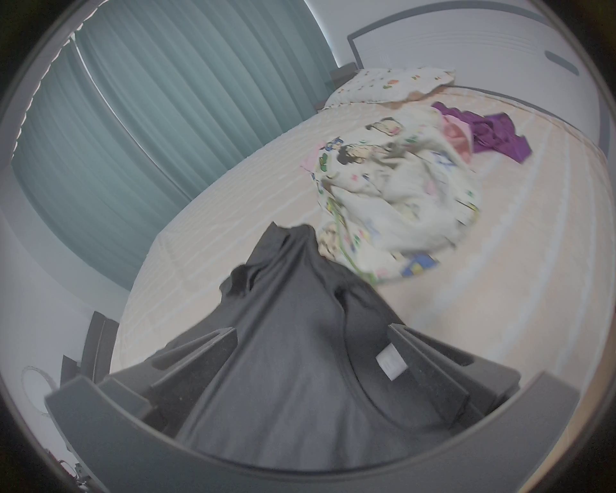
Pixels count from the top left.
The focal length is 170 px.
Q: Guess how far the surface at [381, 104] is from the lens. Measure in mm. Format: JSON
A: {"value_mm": 518}
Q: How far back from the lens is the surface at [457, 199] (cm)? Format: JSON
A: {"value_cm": 11.0}
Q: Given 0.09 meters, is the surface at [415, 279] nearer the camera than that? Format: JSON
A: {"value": false}
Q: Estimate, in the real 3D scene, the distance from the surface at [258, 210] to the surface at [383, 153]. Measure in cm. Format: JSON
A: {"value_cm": 30.7}
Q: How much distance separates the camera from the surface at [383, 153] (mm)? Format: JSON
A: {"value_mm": 162}
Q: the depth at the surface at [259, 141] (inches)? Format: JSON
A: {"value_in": 47.6}
